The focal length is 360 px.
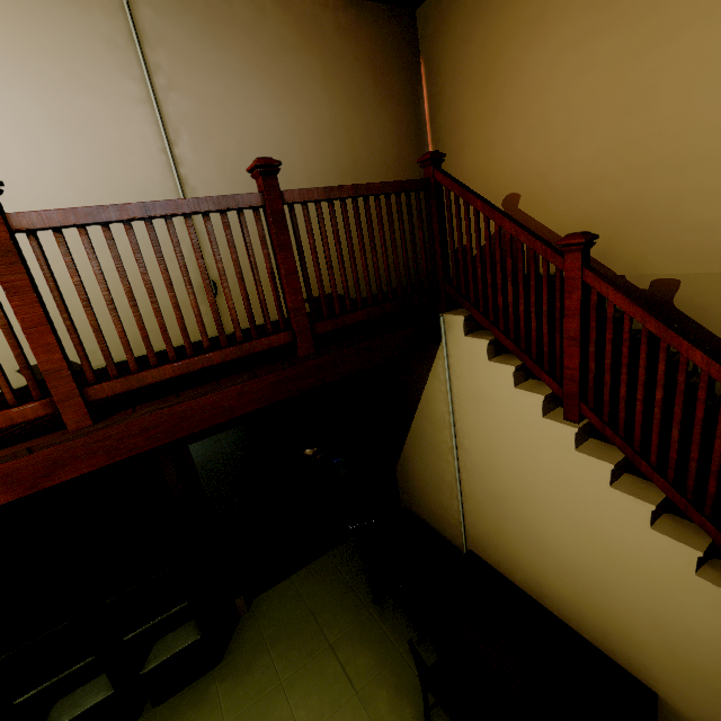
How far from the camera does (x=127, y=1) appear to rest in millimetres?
2590

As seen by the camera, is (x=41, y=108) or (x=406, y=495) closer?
(x=41, y=108)

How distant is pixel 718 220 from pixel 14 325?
4.89 m

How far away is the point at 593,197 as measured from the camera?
2957 millimetres

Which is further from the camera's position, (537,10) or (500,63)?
(500,63)

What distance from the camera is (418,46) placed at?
389cm

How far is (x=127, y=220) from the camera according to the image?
1.63 metres

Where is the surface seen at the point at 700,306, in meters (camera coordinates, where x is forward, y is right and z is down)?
(2.60, 2.45, -0.39)

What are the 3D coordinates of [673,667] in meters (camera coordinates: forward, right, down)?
(2.00, 1.74, 1.70)

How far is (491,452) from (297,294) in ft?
5.96

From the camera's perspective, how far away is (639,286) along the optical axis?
2875mm

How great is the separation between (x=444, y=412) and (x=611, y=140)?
8.03 feet

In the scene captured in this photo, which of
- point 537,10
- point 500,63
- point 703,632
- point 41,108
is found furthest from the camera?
point 500,63

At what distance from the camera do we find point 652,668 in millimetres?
2109

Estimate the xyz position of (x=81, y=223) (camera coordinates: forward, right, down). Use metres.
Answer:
(1.54, -1.19, -0.58)

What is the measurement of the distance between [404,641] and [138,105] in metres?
5.09

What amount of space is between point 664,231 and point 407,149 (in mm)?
2620

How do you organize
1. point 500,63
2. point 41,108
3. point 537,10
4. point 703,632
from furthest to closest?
point 500,63, point 537,10, point 41,108, point 703,632

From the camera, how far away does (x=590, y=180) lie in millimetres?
2934

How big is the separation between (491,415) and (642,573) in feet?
3.81

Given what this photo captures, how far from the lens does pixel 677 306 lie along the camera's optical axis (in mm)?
2709

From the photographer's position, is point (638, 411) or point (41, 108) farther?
point (41, 108)

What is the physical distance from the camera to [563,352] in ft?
6.66
